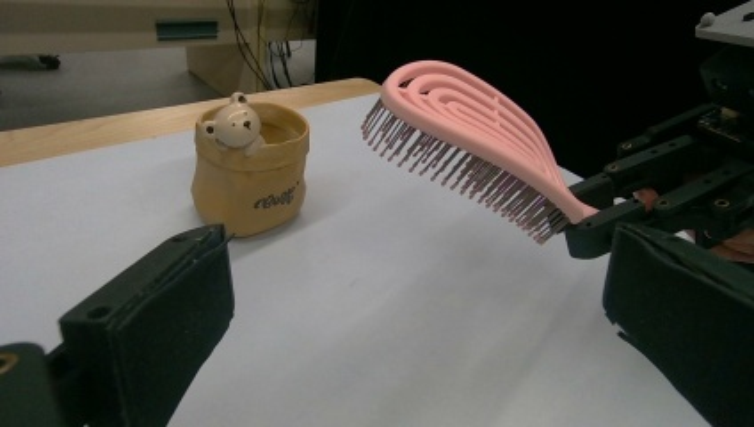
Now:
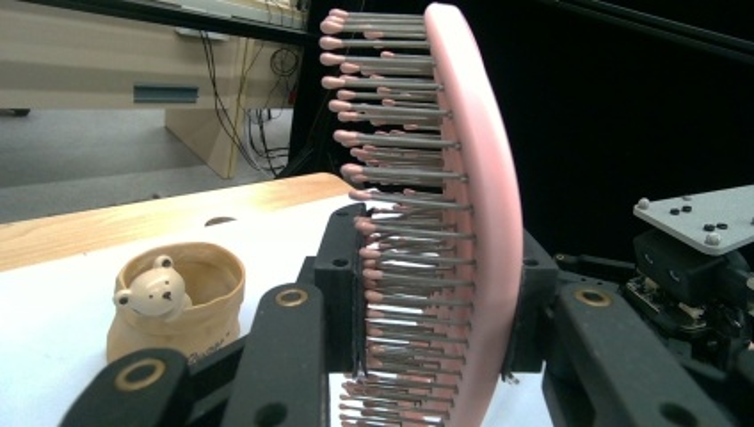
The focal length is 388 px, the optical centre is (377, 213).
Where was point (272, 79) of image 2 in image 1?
[290, 7]
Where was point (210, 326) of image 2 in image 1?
[284, 168]
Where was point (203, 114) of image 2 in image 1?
[225, 51]
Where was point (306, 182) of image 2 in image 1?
[340, 86]
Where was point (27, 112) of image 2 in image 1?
[58, 65]
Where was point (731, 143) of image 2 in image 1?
out of view
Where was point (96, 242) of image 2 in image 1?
[160, 134]
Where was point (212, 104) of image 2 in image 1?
[233, 38]
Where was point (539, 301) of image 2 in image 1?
on the gripper
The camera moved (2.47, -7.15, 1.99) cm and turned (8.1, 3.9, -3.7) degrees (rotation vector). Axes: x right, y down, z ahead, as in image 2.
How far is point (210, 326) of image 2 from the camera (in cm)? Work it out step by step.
In image 1: (284, 168)
Lens distortion: small
Without the rotation = (284, 168) rotated by (-8.1, -3.9, 3.7) degrees = (258, 216)
Shift in y = 216 - 326 = -110 px
Pixels from centre = 216 - 213 = 3 px
Depth = (focal length × move down - pixels from centre × move ahead) / shift = (388 × (-7.15) - 3 × 1.99) / (-110) = (-2774.2 - 5.97) / (-110) = -2780.17 / (-110) = 25.3 cm
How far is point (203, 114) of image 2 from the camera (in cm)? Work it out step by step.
In image 1: (225, 51)
Lens distortion: small
Without the rotation = (225, 51) rotated by (-8.1, -3.9, 3.7) degrees = (211, 99)
Shift in y = 99 - 114 = -15 px
Pixels from centre = 99 - 213 = -114 px
Depth = (focal length × move down - pixels from centre × move ahead) / shift = (388 × (-7.15) - (-114) × 1.99) / (-15) = (-2774.2 - (-226.86)) / (-15) = -2547.34 / (-15) = 169.8 cm
